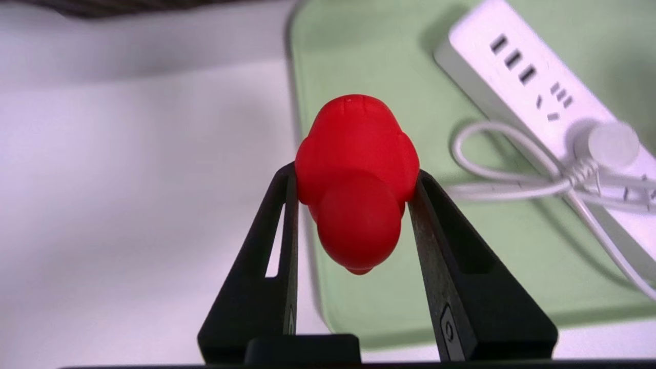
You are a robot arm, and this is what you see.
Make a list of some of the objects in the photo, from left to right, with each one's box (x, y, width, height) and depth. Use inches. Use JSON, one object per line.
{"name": "green tray", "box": [291, 0, 365, 348], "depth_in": 10.0}
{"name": "white power strip", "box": [435, 0, 221, 281], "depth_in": 8.8}
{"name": "white cable", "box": [446, 121, 210, 179], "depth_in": 8.2}
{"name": "white plug", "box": [573, 123, 67, 48], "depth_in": 8.0}

